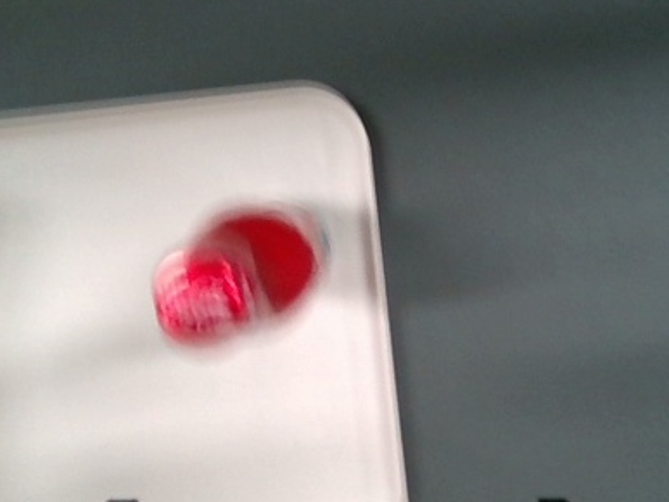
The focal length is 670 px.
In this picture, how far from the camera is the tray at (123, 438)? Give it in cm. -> 37.8
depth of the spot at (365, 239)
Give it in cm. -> 36.5
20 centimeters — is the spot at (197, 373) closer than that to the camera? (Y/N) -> N.
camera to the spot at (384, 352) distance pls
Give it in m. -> 0.368
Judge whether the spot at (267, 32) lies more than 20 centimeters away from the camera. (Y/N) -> Y.
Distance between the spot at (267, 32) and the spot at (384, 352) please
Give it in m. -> 0.184
